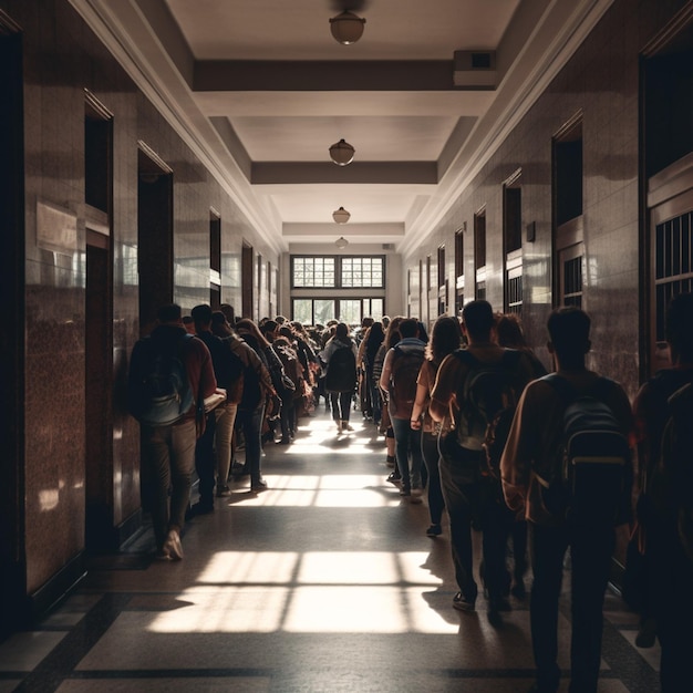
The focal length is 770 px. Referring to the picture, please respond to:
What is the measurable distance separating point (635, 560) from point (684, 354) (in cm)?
67

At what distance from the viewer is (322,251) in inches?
808

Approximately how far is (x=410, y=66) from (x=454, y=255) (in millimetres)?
4747

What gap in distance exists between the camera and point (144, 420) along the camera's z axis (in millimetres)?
4465

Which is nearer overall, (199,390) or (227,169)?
(199,390)

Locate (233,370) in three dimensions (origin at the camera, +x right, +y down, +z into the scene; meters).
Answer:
(-0.86, 0.18, 5.82)

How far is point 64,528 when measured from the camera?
13.2 ft

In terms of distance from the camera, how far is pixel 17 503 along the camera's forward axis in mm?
3432

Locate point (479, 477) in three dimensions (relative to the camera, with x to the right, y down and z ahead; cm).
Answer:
(60, 59, 347)

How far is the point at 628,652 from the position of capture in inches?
125

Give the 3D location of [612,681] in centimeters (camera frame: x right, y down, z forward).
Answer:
(100, 126, 289)

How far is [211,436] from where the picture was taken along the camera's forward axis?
231 inches

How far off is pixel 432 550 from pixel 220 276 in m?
5.43

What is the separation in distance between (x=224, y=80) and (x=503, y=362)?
13.9 ft

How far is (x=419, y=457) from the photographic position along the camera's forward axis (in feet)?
20.9

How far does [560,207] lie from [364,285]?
15372 millimetres

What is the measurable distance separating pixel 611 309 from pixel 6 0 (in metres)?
3.44

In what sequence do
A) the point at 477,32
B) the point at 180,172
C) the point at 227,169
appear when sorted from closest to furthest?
the point at 477,32 → the point at 180,172 → the point at 227,169

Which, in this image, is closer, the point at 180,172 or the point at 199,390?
the point at 199,390

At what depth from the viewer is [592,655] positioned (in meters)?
2.49

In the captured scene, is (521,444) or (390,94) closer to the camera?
(521,444)

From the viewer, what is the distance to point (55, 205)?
385cm

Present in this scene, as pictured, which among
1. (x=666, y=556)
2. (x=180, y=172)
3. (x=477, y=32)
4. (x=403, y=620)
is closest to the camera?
(x=666, y=556)
